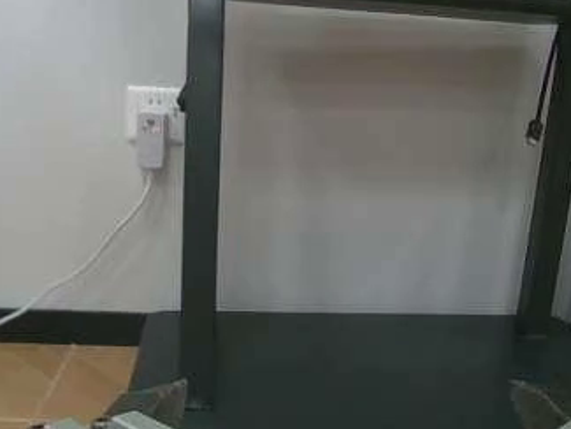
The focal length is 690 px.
Estimate the camera's range to point (383,273).
Answer:
115.4 centimetres
Depth estimate for point (264,69), please.
Answer:
106.2 centimetres
Check: point (37,130) nearer than 50 centimetres to camera?
Answer:
no
So is point (331,210) further from the camera than 200 centimetres, would you say?
Answer:
no
Could you work out the distance between point (420,69) and point (383,273)?
Answer:
33.8 centimetres
